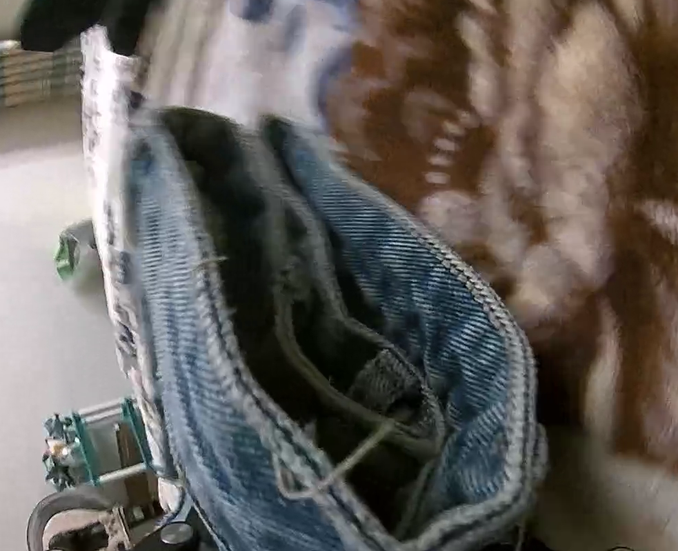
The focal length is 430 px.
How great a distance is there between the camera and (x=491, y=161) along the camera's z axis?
87 millimetres

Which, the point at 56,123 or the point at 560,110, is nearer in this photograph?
the point at 560,110

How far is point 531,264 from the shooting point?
0.279 ft

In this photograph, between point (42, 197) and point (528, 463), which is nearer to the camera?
point (528, 463)

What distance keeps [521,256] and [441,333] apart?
0.085ft

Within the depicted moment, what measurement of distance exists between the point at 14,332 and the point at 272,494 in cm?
192.2

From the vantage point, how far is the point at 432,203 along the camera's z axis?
10.0 centimetres

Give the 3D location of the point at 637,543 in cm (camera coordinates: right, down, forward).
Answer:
(7.2, 5.9, 6.7)

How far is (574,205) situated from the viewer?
0.244 feet

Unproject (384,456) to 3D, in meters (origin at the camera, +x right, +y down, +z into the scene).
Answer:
(0.009, 0.034, 0.075)

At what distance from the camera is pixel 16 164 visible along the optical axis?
156.0 cm

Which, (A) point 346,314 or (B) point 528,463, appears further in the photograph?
(A) point 346,314

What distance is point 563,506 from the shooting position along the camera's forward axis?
84mm

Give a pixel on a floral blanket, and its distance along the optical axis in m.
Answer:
[651, 185], 0.060 m

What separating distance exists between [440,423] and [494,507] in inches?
0.92

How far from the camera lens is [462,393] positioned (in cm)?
7.5

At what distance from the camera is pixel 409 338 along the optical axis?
0.09 meters

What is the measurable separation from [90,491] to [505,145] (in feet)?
5.57
